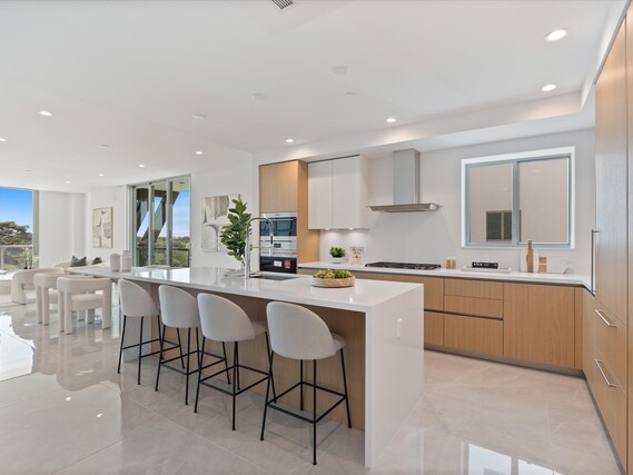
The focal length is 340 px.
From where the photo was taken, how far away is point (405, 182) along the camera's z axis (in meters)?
4.42

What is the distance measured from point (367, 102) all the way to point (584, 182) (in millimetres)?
2432

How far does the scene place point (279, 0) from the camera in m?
1.92

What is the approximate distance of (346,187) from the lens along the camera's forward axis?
4.78 metres

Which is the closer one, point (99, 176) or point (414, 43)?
point (414, 43)

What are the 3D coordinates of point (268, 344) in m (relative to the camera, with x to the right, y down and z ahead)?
(-0.38, 0.86, 2.77)

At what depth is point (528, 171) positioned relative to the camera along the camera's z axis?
155 inches

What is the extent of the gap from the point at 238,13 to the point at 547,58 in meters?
2.23

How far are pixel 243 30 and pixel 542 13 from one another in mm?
1829

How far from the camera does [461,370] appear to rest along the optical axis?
3.31 meters

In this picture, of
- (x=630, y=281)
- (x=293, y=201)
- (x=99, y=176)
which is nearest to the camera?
(x=630, y=281)

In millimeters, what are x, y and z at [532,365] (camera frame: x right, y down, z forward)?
(2120, 1257, 3347)

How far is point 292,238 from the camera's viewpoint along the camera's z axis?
5036mm

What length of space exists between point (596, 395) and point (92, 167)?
26.4 feet

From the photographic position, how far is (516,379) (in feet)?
10.2

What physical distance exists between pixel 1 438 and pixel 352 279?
2.48 meters

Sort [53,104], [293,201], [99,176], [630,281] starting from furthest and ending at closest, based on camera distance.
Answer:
[99,176] → [293,201] → [53,104] → [630,281]

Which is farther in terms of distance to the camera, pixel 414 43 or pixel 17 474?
pixel 414 43

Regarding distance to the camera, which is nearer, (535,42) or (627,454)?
(627,454)

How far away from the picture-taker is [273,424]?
2.35 meters

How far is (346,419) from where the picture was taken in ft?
7.79

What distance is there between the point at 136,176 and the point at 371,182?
558 centimetres

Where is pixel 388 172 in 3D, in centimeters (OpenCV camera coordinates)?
(101, -90, 477)
